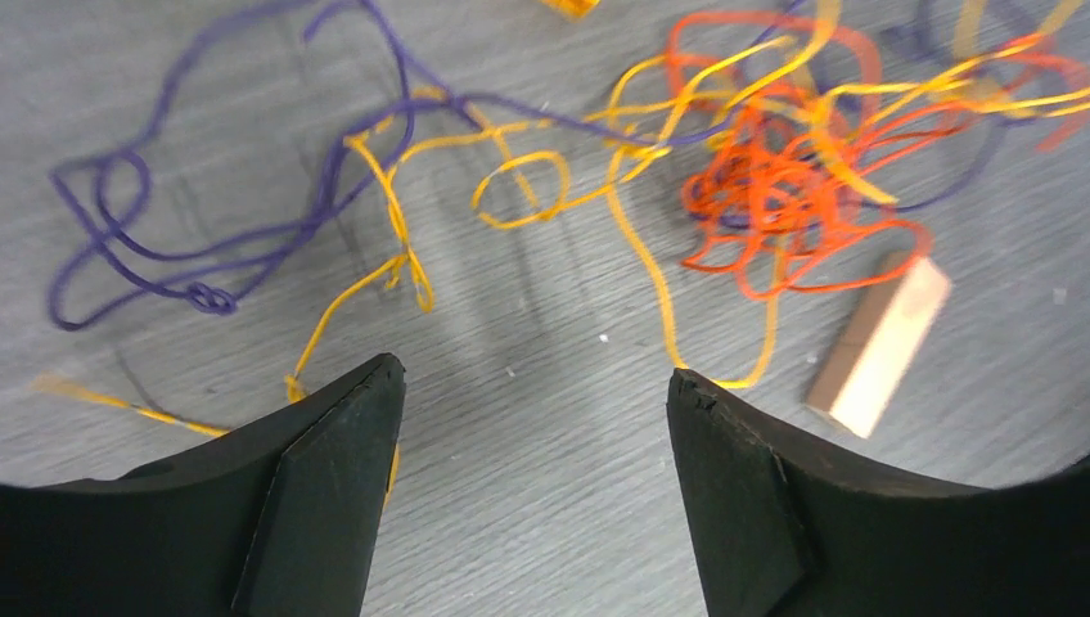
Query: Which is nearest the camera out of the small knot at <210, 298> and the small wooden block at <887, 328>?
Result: the small knot
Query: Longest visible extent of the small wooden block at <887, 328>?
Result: 7.5 cm
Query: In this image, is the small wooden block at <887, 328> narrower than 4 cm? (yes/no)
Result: yes
